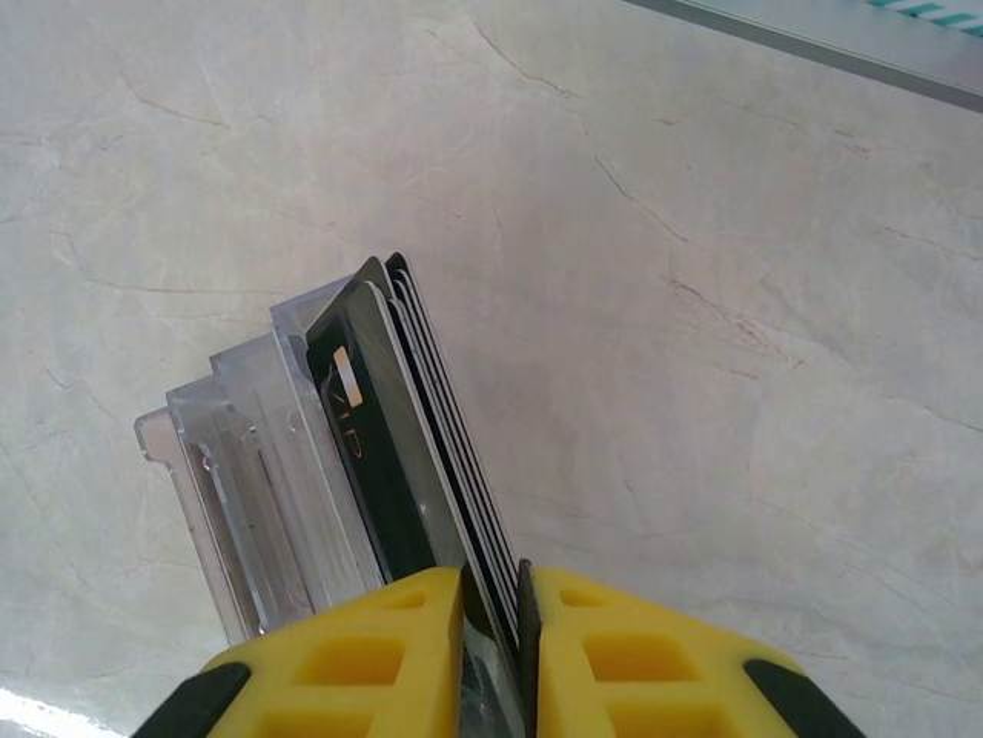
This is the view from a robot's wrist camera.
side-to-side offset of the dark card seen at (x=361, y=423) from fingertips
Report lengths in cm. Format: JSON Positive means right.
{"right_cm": -2.3}

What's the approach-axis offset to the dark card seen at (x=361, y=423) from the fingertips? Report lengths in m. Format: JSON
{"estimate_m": 0.023}

